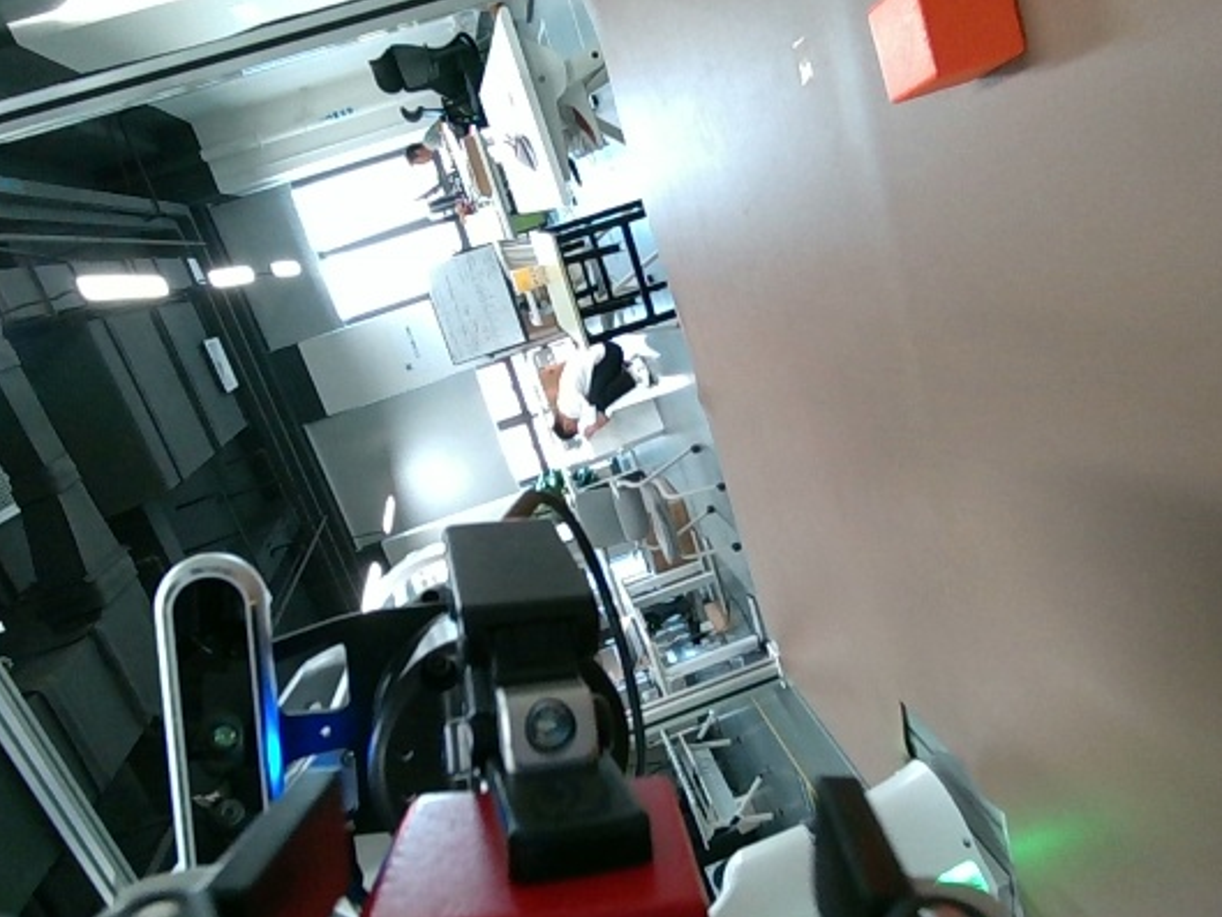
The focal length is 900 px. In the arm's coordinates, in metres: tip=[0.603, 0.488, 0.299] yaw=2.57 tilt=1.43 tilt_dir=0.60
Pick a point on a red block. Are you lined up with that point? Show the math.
Red block: pixel (945, 26)
Where the gripper would land, going straight down: (586, 804)
Gap right in the picture ≈ -0.255 m, after correcting for the viewing angle (in raw pixels, the point is right of the landing spot)
Gap up in the picture ≈ -0.150 m, after correcting for the viewing angle (in raw pixels, the point is above the landing spot)
Picture right, in the arm's axes = (cos(yaw), sin(yaw)) = (cos(2.57), sin(2.57)) = (-0.841, 0.541)
Picture up, in the arm's axes = (-sin(yaw), cos(yaw)) = (-0.541, -0.841)
Move = gap right · picture right + gap up · picture up = -0.255 · (-0.841, 0.541) + (-0.150) · (-0.541, -0.841) = (0.296, -0.012) m
Goal = tip + move = (0.603, 0.488) + (0.296, -0.012) = (0.899, 0.476) m
Length of the move = √(0.296² + (-0.012)²) = 0.296 m
Lined up (within 0.02 m)? 0.296 ≥ 0.02, so no
